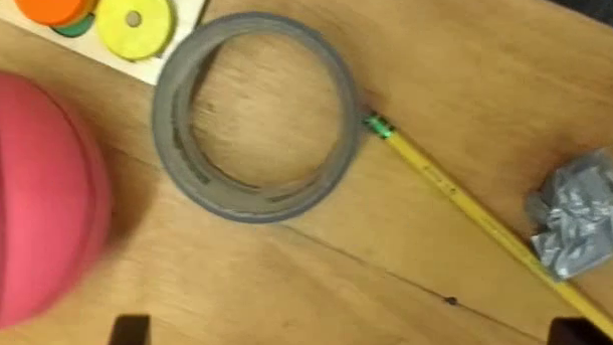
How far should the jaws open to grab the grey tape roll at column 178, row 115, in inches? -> roughly 3.5 inches
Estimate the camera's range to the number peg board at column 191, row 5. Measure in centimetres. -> Maybe 34.5 centimetres.
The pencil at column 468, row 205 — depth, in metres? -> It's roughly 0.351 metres from the lens.
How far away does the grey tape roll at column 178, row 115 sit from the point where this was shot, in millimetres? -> Its depth is about 344 millimetres.
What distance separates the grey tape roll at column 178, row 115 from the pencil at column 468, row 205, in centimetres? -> ~14.4 centimetres
